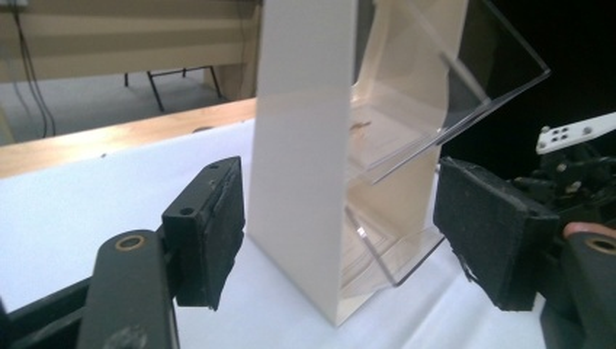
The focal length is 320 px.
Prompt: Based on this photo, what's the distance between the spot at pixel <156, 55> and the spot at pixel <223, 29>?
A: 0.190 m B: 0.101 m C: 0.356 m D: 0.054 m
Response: C: 0.356 m

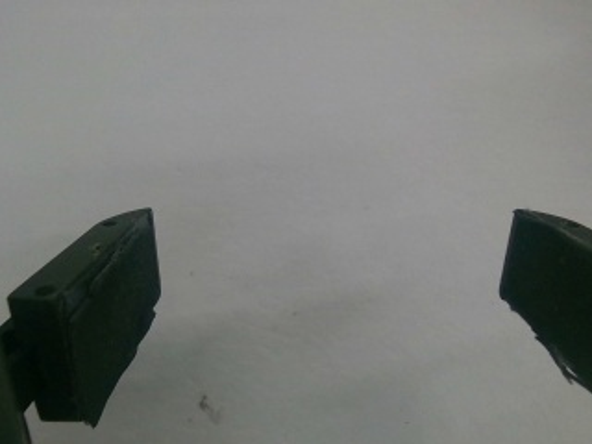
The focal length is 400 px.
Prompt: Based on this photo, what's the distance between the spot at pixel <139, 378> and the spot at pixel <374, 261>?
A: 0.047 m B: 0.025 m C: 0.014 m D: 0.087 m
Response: D: 0.087 m

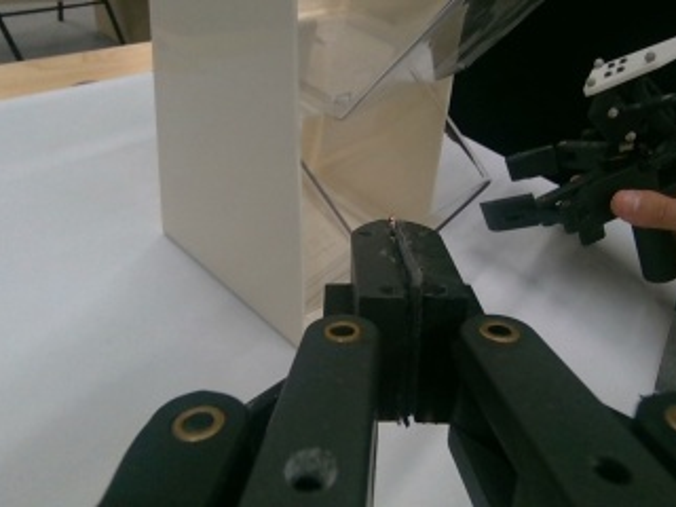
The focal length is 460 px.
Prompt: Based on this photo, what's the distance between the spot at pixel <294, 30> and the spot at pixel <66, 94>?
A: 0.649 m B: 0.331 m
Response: B: 0.331 m

